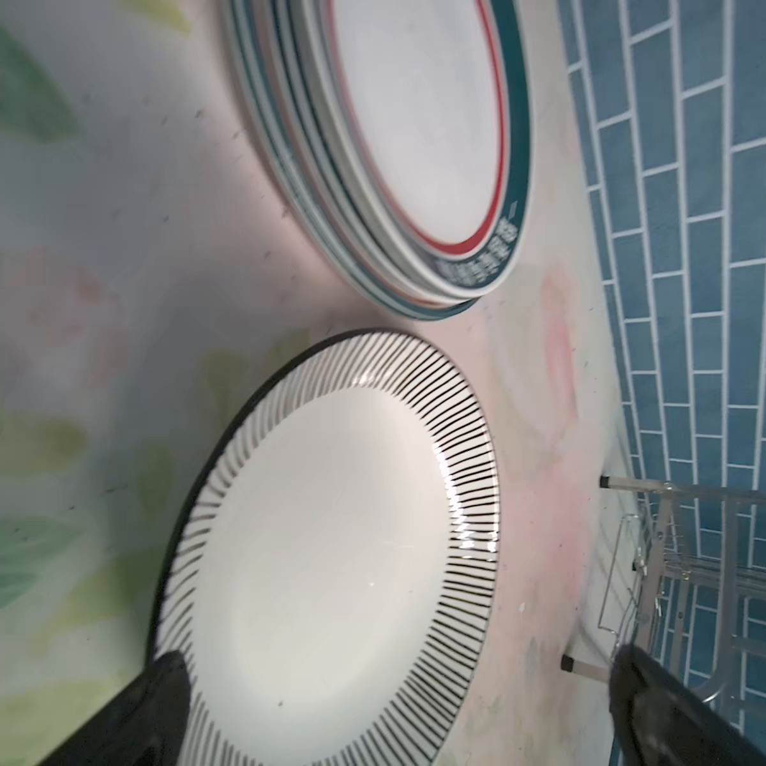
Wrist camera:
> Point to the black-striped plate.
(330, 549)
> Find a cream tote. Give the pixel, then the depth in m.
Cream tote not visible.
